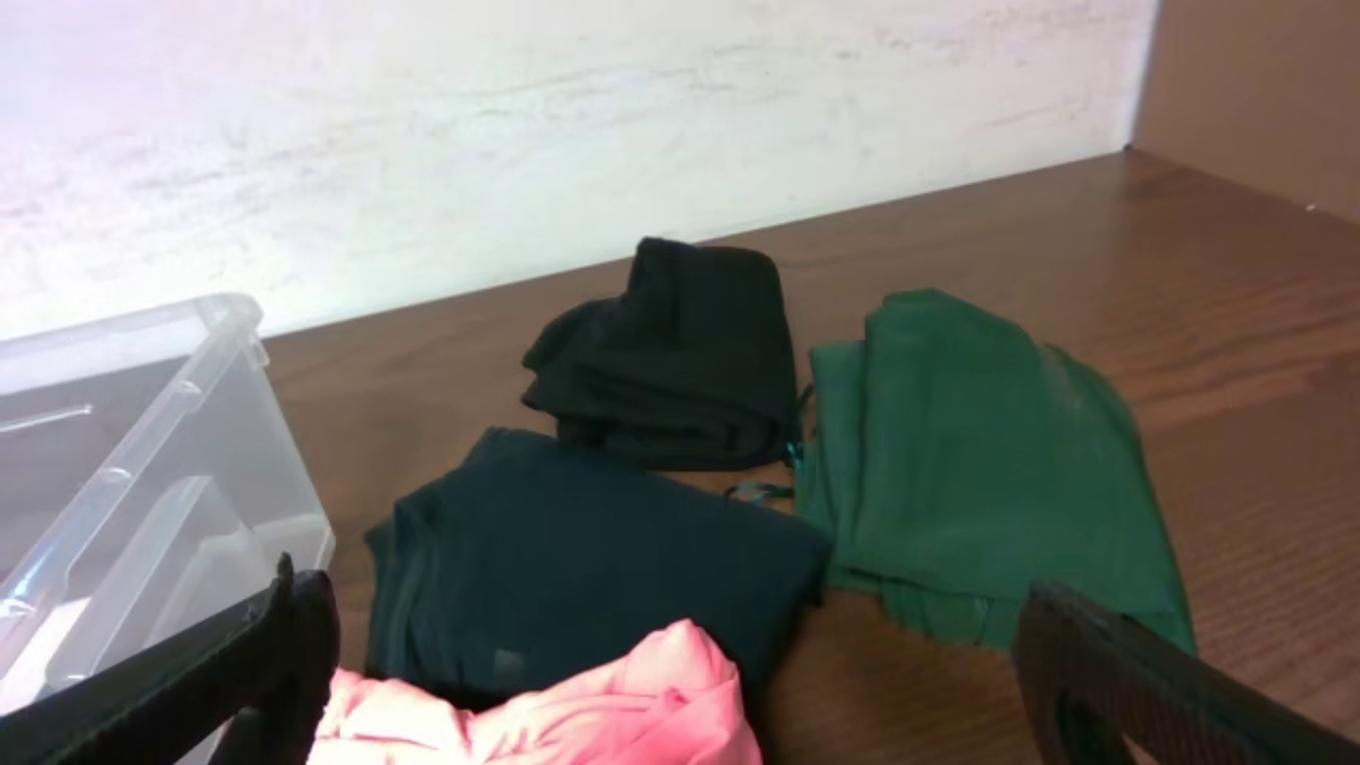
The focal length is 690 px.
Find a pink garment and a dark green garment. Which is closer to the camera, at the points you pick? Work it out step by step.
Pink garment: at (644, 710), depth ≈ 20.7 cm
Dark green garment: at (974, 487), depth ≈ 26.3 cm
Compare the depths: 20.7 < 26.3
Answer: pink garment
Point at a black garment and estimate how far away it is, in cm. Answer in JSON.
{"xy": [664, 385], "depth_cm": 34.2}
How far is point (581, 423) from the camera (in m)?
0.362
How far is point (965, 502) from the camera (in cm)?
26.0
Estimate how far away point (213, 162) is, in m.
0.535
